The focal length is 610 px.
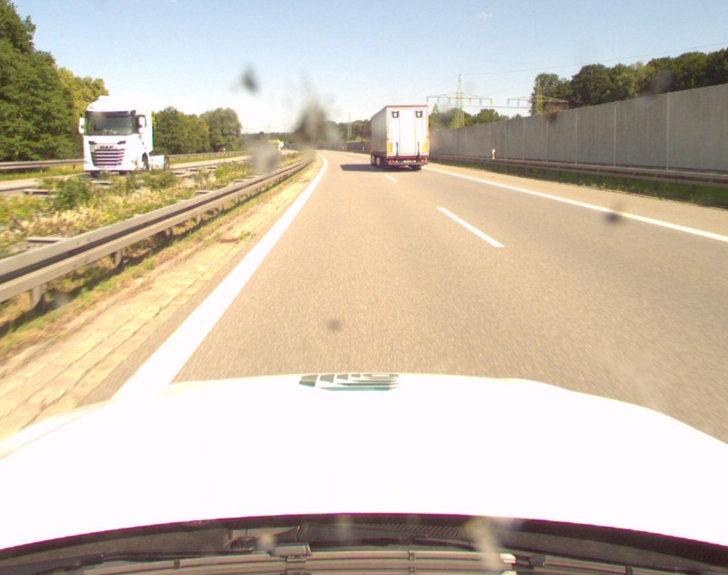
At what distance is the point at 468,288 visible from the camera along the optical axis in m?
6.82

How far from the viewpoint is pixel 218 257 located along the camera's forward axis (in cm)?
883

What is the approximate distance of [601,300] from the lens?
6.28m

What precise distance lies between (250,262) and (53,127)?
56.5 metres

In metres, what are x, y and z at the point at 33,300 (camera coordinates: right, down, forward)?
(-3.11, 0.11, 5.78)

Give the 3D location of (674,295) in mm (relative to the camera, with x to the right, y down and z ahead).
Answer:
(3114, 37, 6462)

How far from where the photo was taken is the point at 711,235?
10321mm

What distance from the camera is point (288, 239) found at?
10399 mm

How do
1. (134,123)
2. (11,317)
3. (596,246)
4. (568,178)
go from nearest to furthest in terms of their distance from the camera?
(11,317) → (596,246) → (568,178) → (134,123)

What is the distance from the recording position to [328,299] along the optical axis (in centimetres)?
642

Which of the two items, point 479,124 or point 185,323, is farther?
point 479,124

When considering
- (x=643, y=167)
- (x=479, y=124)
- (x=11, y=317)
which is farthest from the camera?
(x=479, y=124)

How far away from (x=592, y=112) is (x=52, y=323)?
2594 cm

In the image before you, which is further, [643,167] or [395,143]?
[395,143]

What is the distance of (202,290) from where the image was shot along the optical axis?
269 inches

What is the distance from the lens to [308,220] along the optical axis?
13.0m

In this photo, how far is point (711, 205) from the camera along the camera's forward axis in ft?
49.8

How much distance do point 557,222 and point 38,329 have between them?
32.4ft

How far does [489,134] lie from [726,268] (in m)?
38.3

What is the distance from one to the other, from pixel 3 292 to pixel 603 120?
25.6 metres

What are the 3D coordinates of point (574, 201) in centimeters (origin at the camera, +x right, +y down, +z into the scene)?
(561, -230, 1648)

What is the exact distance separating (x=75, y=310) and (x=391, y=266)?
3783mm

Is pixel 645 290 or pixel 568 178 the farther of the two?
pixel 568 178
